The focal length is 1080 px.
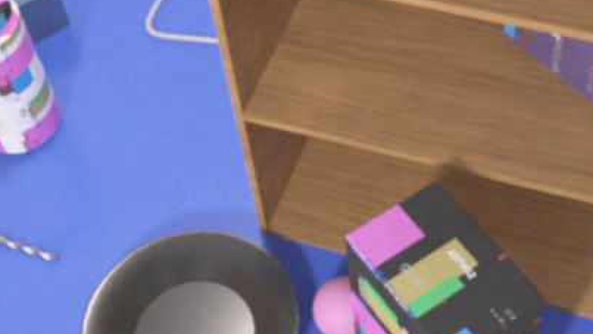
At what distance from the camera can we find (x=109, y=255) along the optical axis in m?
0.791

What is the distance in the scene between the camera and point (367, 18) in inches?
28.09

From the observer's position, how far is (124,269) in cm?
76.0

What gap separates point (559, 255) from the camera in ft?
2.454

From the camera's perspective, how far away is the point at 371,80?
68.2 cm

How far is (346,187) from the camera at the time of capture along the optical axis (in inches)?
31.44

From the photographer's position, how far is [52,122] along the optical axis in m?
0.848

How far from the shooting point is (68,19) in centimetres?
92.4
